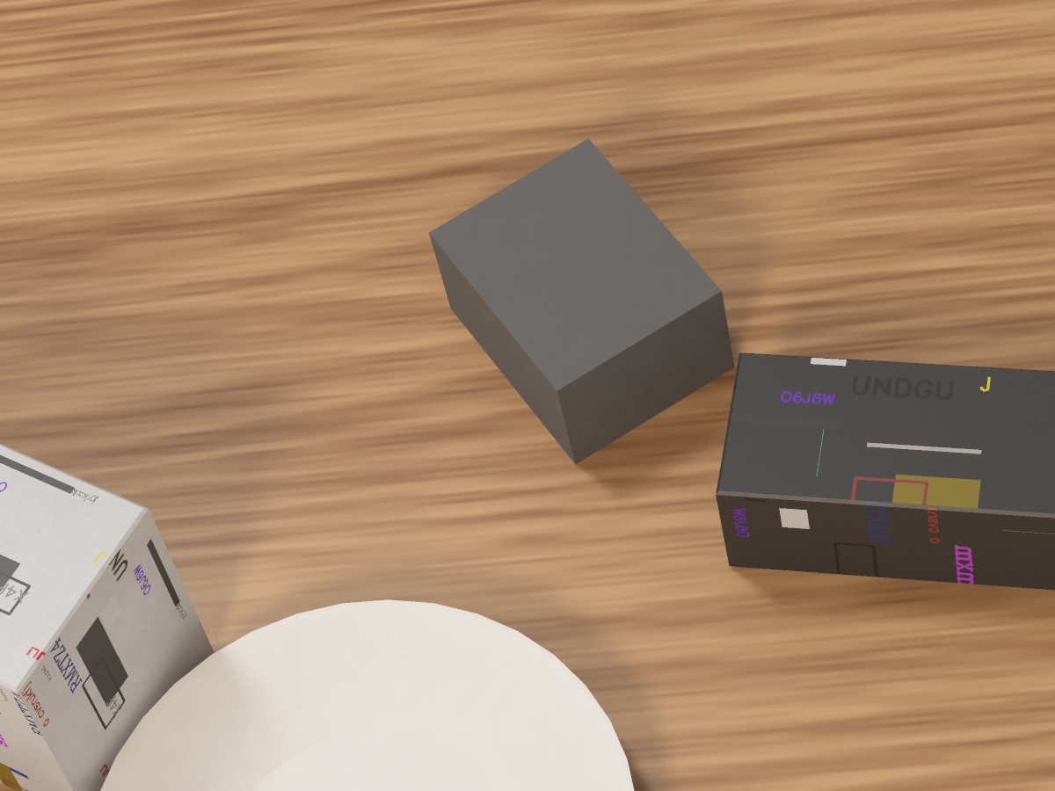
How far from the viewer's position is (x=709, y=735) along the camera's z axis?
0.838 m

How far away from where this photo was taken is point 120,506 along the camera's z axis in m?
0.814

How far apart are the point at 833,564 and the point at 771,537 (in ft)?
0.064

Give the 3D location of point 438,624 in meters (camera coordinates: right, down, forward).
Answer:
(-0.023, 0.060, 0.849)

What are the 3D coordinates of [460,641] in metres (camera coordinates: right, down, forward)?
(-0.017, 0.064, 0.846)

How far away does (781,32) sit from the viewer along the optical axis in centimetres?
96.7

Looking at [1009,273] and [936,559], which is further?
[1009,273]

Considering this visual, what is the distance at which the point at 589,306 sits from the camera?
876 millimetres

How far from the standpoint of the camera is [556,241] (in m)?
0.890

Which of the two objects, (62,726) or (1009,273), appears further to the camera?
(1009,273)

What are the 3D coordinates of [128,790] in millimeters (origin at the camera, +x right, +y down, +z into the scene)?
(-102, 101, 835)

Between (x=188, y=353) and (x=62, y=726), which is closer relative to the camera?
(x=62, y=726)

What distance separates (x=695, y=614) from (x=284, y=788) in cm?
11.7

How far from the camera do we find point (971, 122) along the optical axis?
0.937 m

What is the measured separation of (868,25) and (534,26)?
10.1 centimetres

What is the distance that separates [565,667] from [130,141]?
244mm

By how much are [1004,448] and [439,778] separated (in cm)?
16.8

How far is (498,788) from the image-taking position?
83.4 cm

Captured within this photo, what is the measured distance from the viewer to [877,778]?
0.824 meters

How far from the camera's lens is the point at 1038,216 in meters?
0.915

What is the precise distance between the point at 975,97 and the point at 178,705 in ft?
0.960
